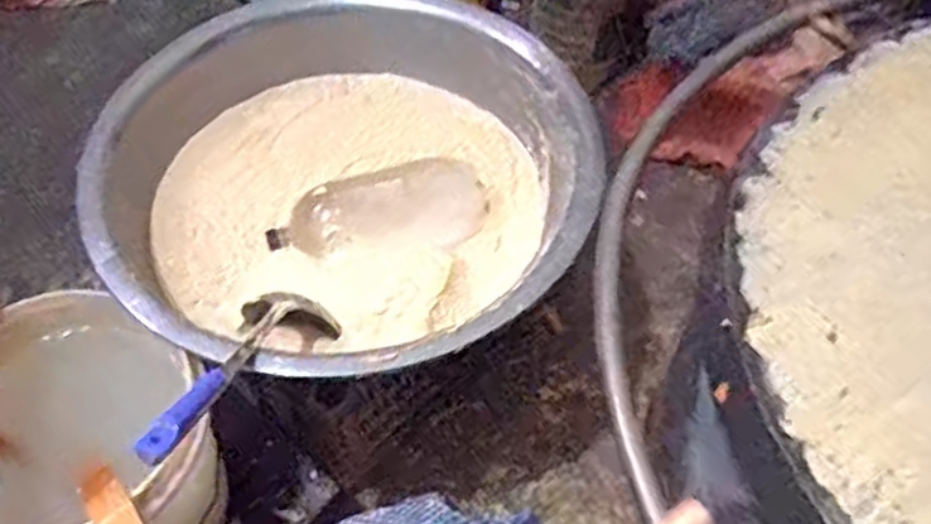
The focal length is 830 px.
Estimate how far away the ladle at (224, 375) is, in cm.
71.0
